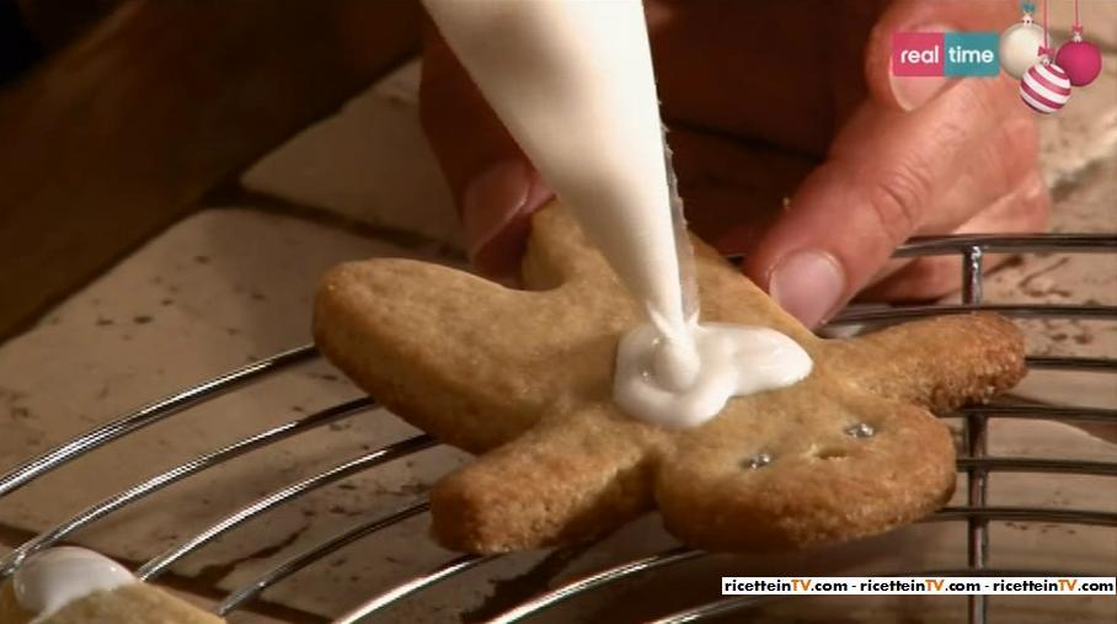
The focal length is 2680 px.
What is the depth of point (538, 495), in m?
0.381
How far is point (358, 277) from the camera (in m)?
0.424
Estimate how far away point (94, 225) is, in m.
0.573
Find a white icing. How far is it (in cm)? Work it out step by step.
Location: (714, 374)
Opposite edges: (613, 387), (807, 355)
Size in pixels = √((807 − 613)² + (387 − 355)²) = 197 px
Real size ≈ 2.9 cm
Depth = focal length × real size ÷ size in pixels = 2680 × 2.9 ÷ 197 = 39.5 cm
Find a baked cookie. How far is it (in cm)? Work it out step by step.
Location: (624, 460)
Opposite edges: (324, 352), (949, 446)
Size in pixels = √((949 − 324)² + (446 − 352)²) = 632 px
Real size ≈ 9.4 cm
Depth = focal length × real size ÷ size in pixels = 2680 × 9.4 ÷ 632 = 39.9 cm
